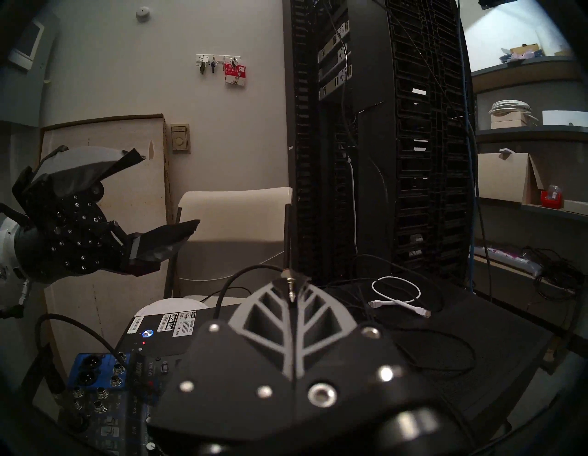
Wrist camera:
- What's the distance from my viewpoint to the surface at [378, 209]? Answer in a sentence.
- The distance from the camera to the surface at [378, 209] comes out to 0.529 m.
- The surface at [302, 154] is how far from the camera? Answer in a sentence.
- The surface at [302, 154] appears at a camera distance of 1.065 m.
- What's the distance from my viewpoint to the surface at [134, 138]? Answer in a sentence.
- From where the picture was taken, the surface at [134, 138] is about 0.875 m away.
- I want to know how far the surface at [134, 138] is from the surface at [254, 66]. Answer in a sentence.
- Going straight from the surface at [134, 138] to the surface at [254, 66] covers 0.674 m.
